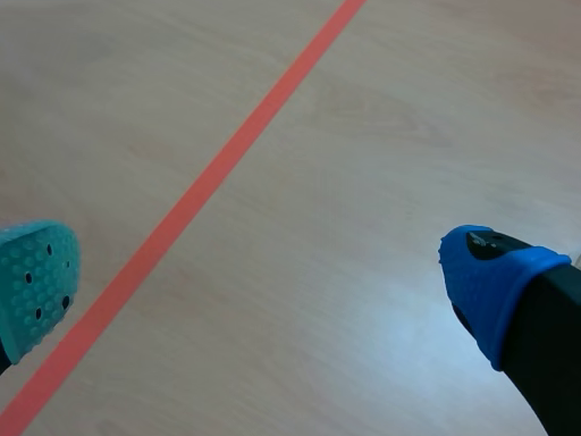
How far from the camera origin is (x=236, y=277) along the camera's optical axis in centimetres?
33.6

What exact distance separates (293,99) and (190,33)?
5.88 inches

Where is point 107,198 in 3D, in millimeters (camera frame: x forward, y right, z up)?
(373, -153, 16)

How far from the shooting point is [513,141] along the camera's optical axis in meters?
0.401

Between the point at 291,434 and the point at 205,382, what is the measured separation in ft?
0.216

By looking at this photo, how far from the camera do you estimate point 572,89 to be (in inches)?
17.10

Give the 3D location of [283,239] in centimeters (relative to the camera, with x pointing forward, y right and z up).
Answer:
(35.2, -0.6, -1.7)

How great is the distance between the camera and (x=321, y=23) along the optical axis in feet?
1.613

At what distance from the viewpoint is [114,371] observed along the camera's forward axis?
30.0 cm

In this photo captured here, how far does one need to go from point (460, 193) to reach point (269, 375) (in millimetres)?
215

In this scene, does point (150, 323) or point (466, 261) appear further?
point (150, 323)

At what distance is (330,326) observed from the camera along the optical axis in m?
0.314

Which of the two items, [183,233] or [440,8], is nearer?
[183,233]

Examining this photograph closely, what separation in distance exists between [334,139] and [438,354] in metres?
0.205

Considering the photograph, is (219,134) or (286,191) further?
(219,134)

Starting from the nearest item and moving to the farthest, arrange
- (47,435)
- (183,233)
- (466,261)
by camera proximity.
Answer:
(466,261) < (47,435) < (183,233)

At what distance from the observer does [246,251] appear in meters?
0.347

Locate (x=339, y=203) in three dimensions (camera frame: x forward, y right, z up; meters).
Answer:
(0.369, 0.041, 0.012)

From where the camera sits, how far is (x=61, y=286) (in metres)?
0.102

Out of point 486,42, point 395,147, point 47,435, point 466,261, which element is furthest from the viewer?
point 486,42

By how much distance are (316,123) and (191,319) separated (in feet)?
0.689

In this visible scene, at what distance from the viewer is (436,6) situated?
50.5 cm

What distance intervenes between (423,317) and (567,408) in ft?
0.825
